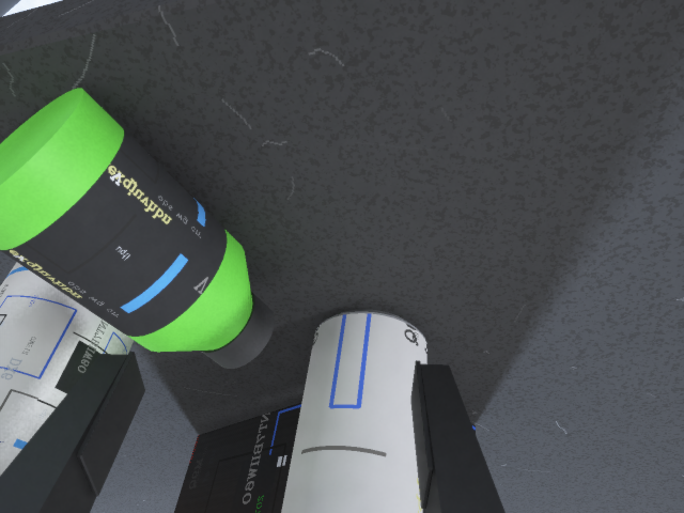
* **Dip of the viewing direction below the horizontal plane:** 40°
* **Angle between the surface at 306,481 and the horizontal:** 90°
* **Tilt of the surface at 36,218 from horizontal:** 28°
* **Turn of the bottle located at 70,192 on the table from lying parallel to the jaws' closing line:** 59°
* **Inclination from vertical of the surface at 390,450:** 0°
